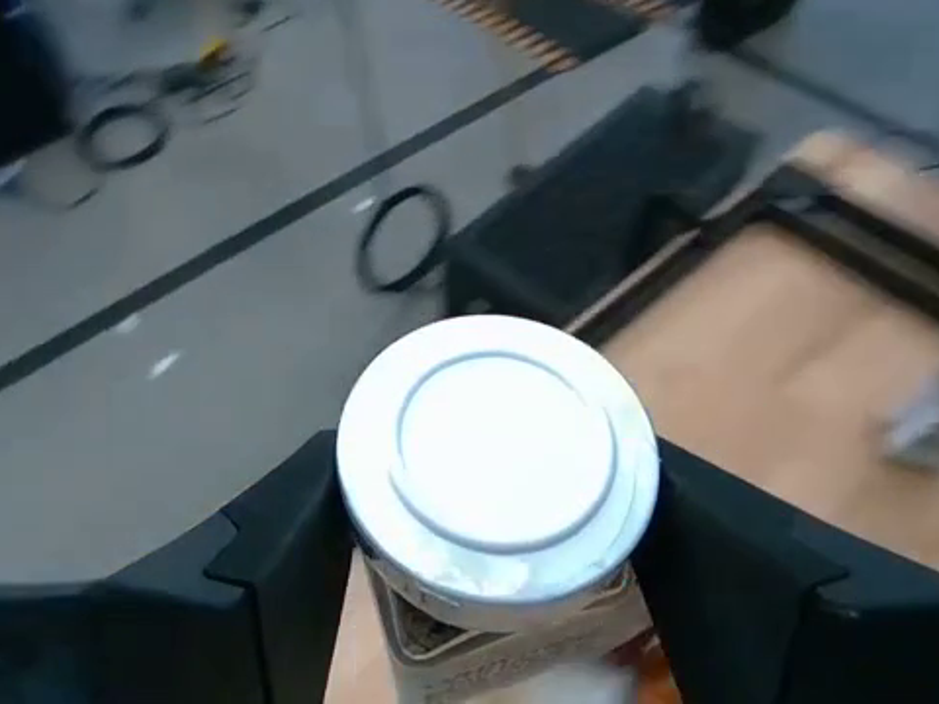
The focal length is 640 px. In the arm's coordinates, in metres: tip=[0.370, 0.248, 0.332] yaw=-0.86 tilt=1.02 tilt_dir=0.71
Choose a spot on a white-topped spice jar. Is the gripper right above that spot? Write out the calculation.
White-topped spice jar: at (499, 460)
Going straight down, the gripper lands at: (482, 469)
Offset right in the image: about 0.000 m
Offset up in the image: about -0.011 m
Image right, in the arm's axes = (cos(yaw), sin(yaw)) = (cos(-0.86), sin(-0.86)) = (0.652, -0.758)
Image up, in the arm's axes = (-sin(yaw), cos(yaw)) = (0.758, 0.652)
Move = offset right * image right + offset up * image up = 0.000 * (0.652, -0.758) + (-0.011) * (0.758, 0.652) = (-0.008, -0.007) m
Goal = tip + move = (0.370, 0.248) + (-0.008, -0.007) = (0.362, 0.241) m
Length of the move = sqrt((-0.008)^2 + (-0.007)^2) = 0.011 m
Lined up (within 0.02 m)? 0.011 < 0.02, so yes
